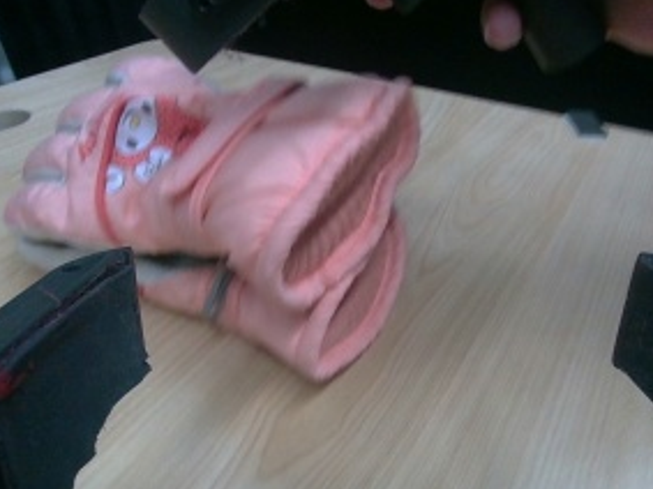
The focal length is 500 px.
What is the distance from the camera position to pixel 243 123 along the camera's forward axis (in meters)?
0.18

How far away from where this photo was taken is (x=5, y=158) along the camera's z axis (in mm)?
372

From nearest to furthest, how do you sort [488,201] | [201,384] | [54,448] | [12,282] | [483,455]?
[54,448] → [483,455] → [201,384] → [12,282] → [488,201]

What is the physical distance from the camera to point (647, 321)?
84 mm

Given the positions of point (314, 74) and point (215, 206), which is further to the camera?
point (314, 74)

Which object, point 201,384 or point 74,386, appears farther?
point 201,384

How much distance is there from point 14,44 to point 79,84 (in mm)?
1206

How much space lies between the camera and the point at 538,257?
264 mm

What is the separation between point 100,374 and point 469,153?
32.7 centimetres

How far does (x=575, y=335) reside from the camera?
218mm

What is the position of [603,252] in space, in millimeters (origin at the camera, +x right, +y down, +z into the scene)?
(149, 4, 266)

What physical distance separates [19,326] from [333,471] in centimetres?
13.3

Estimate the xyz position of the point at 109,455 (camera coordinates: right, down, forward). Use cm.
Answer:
(-7.7, 7.6, 17.8)

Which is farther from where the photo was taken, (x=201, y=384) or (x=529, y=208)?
(x=529, y=208)

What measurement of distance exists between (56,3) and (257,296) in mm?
1495

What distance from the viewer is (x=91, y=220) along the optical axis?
0.20 meters

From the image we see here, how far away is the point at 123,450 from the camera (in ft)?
0.59

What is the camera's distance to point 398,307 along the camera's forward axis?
23.5cm

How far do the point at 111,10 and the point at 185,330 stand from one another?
135.3 cm

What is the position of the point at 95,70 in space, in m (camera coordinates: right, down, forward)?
(-0.243, -0.183, 0.532)

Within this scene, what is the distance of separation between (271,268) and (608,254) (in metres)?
0.19

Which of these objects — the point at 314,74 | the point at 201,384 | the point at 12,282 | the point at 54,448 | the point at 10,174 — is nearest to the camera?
the point at 54,448

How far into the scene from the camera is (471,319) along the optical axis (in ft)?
0.75
